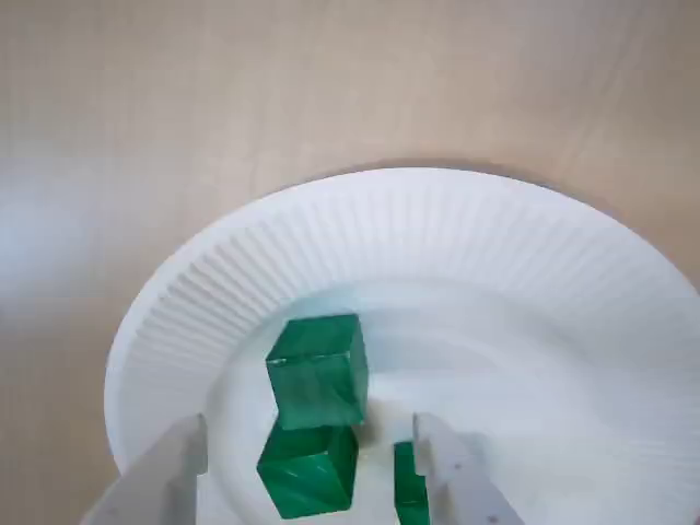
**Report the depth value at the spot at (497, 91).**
Approx. 8.7 centimetres.

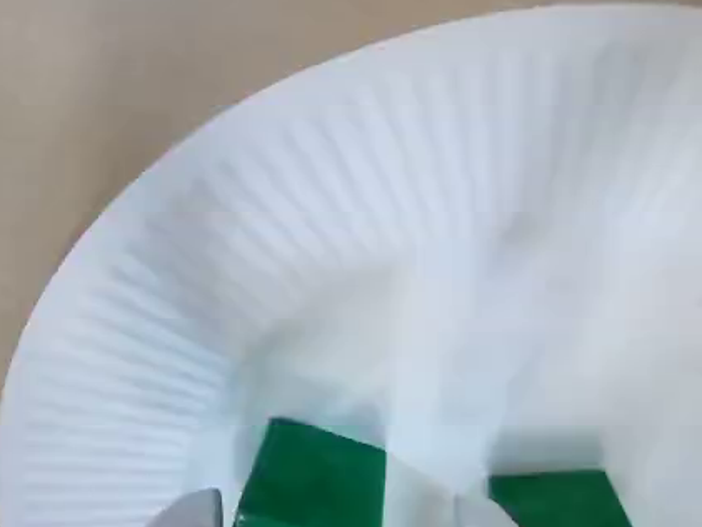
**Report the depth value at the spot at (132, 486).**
Approx. 9.9 centimetres.

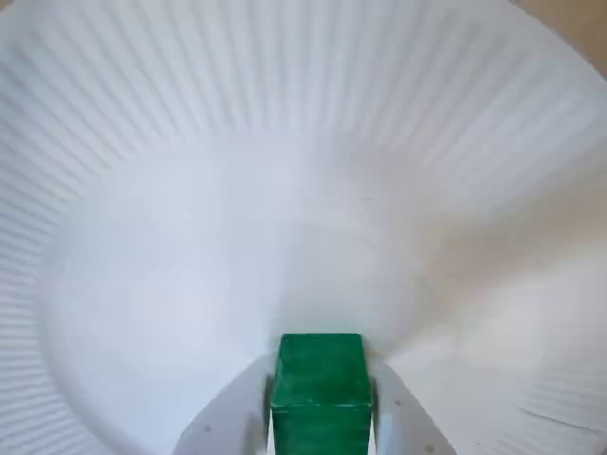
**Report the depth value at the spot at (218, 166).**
Approx. 7.7 centimetres.

